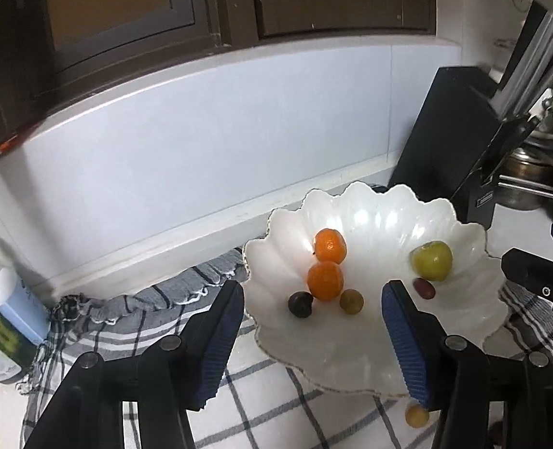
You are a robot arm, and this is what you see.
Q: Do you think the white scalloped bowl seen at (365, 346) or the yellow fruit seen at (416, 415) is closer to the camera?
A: the yellow fruit
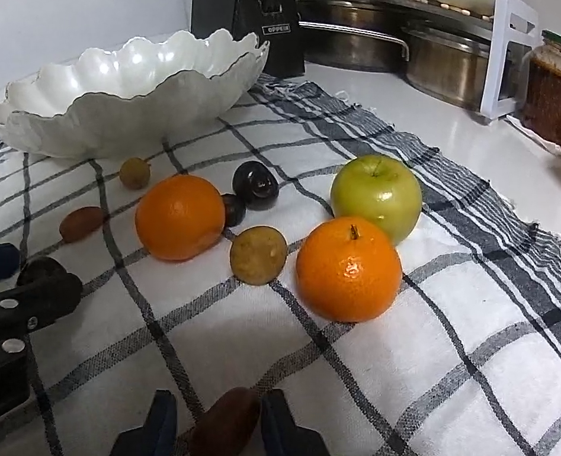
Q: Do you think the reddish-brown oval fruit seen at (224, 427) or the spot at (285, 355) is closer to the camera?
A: the reddish-brown oval fruit seen at (224, 427)
